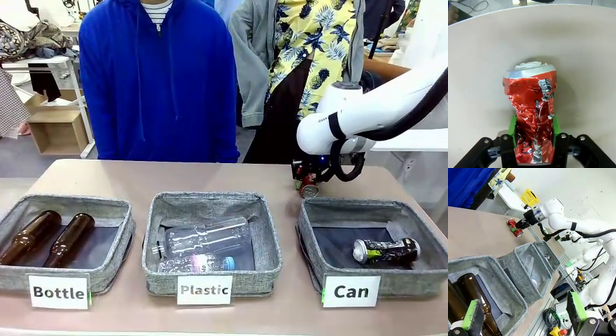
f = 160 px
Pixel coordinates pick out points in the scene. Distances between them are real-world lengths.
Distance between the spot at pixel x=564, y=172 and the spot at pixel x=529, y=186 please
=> Straight line: 990 millimeters.
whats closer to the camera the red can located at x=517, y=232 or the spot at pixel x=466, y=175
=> Looks like the spot at pixel x=466, y=175.
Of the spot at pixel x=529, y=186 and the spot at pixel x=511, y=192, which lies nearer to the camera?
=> It looks like the spot at pixel x=511, y=192 is nearer.
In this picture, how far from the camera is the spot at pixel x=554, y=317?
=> Roughly 998 millimeters from the viewpoint.
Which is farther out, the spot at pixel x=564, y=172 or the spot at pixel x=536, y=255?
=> Probably the spot at pixel x=564, y=172.
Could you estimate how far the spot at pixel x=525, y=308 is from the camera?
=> About 485 millimeters from the camera.
